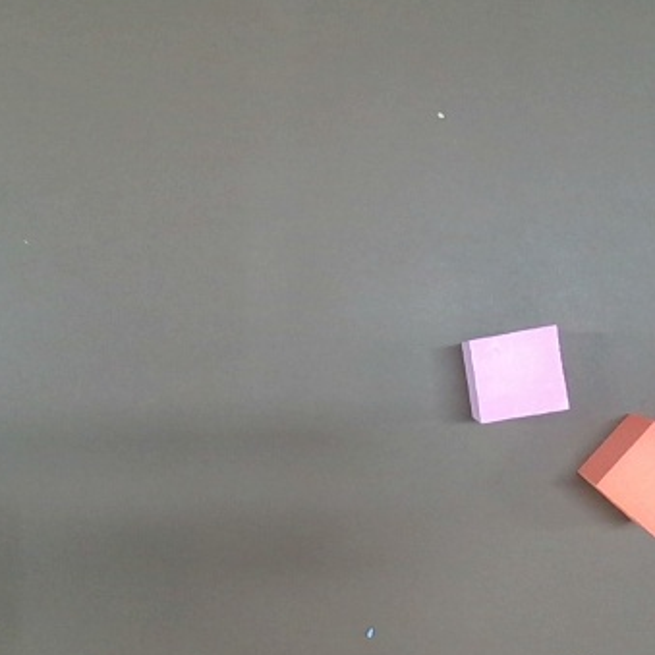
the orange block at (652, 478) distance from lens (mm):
527
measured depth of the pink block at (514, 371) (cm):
53
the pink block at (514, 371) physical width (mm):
65
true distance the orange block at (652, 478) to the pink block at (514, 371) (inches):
5
